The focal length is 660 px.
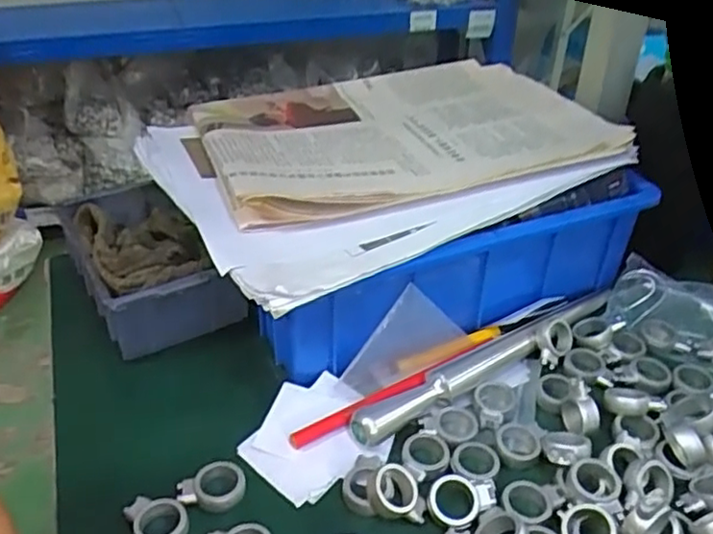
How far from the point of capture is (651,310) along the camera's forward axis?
1.533 feet

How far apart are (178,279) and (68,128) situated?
235.1 centimetres

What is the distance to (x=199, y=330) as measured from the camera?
17.81 inches

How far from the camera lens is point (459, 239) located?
39.5 cm

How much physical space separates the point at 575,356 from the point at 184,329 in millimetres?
259

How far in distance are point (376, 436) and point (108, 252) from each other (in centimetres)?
20.3

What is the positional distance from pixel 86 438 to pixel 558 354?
0.299 metres

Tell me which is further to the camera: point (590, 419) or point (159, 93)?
point (159, 93)

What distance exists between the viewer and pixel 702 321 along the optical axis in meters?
0.460

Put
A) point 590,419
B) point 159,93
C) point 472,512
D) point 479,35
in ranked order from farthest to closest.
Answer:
point 159,93 > point 479,35 > point 590,419 > point 472,512

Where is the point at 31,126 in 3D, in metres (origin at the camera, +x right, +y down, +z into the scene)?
(-1.265, -0.547, 2.556)

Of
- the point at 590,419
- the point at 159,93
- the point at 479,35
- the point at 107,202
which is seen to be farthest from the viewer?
the point at 159,93

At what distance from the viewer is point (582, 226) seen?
0.440 m

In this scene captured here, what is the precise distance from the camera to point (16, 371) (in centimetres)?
161.2

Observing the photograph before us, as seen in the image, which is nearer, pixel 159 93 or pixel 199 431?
pixel 199 431

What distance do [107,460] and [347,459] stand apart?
13.9 centimetres

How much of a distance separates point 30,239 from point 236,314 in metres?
1.711

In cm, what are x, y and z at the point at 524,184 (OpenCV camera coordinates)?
(10.9, -5.3, 42.6)

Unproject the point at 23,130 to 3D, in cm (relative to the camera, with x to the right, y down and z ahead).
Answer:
(-129.9, -53.4, 256.4)

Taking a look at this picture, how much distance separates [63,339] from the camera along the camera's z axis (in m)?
0.459

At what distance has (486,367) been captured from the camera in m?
0.414

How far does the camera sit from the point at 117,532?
338 mm

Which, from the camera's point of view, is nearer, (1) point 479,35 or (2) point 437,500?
(2) point 437,500
